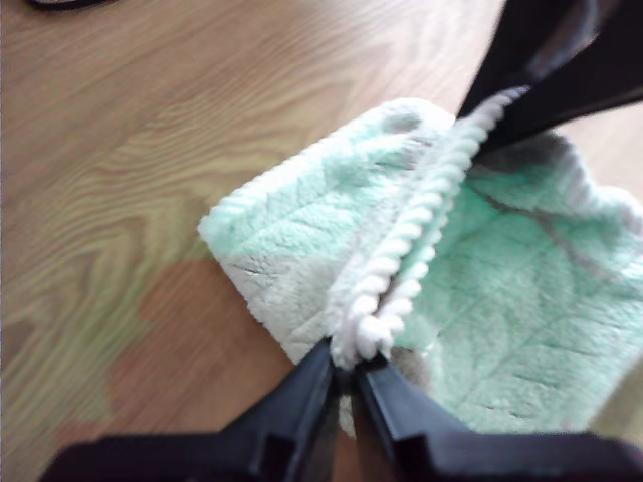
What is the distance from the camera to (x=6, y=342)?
190 mm

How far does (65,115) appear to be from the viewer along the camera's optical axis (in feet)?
0.769

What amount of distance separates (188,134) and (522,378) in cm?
18.7

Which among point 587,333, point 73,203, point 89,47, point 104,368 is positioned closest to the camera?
point 587,333

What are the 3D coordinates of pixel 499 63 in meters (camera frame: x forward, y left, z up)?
(0.141, -0.053, 0.057)

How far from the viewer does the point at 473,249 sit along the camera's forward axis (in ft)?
0.586

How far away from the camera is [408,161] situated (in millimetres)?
204

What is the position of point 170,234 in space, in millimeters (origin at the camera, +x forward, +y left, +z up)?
(210, 73, 6)

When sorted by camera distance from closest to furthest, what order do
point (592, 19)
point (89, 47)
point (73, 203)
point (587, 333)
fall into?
point (592, 19)
point (587, 333)
point (73, 203)
point (89, 47)

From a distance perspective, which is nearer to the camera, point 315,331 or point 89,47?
point 315,331

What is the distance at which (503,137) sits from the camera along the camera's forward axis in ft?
0.476

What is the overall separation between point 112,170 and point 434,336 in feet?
0.558

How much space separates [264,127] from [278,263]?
3.34 inches

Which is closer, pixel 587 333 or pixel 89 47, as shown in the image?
pixel 587 333

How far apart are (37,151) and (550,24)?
0.229 m

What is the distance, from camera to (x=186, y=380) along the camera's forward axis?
7.28 inches

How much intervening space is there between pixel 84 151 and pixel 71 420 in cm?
12.6

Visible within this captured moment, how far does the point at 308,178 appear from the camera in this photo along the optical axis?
0.641 ft

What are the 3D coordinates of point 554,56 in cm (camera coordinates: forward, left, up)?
(14.6, -7.2, 6.1)

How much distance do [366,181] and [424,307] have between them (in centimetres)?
6.5

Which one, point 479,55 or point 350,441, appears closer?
point 350,441

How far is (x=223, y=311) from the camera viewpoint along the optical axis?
196mm

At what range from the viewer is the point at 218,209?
7.39 inches
